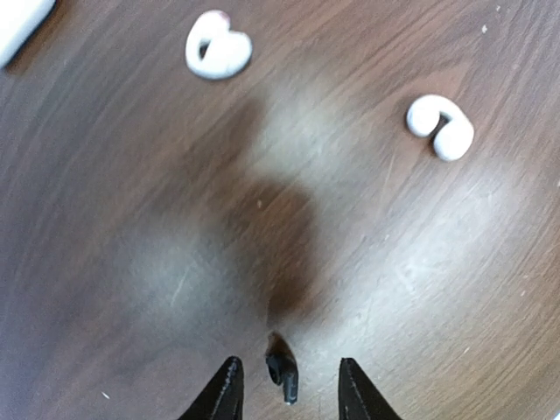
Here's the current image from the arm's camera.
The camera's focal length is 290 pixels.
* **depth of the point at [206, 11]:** 10.3 centimeters.
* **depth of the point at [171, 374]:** 12.3 centimeters.
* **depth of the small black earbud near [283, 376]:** 11.8 centimeters.
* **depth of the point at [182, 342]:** 12.1 centimeters.
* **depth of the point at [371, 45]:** 10.5 centimeters.
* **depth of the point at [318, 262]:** 11.6 centimeters.
